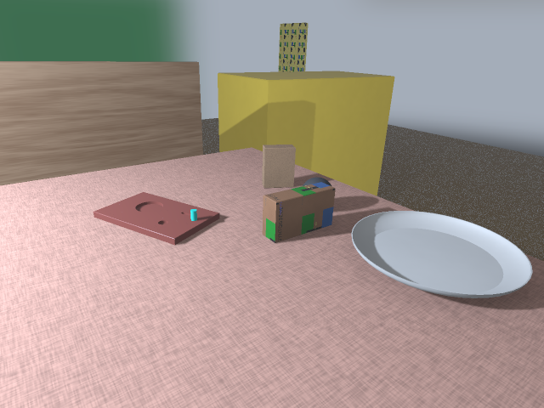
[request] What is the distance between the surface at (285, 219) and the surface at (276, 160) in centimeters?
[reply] around 18 centimeters
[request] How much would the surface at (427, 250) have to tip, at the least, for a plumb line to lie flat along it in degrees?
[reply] around 90 deg
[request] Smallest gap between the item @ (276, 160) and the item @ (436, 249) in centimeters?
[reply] around 17 centimeters
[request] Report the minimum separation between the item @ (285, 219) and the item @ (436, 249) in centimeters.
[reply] around 4 centimeters
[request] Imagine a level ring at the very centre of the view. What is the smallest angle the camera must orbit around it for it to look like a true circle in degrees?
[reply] around 67 deg
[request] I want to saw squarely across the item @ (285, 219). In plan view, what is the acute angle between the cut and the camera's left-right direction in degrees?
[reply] around 54 deg
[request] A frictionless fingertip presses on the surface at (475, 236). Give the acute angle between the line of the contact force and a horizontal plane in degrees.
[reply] around 62 deg
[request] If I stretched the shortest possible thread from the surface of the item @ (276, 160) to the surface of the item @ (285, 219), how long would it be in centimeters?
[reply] around 12 centimeters
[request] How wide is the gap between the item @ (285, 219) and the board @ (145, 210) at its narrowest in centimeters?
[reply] around 7 centimeters
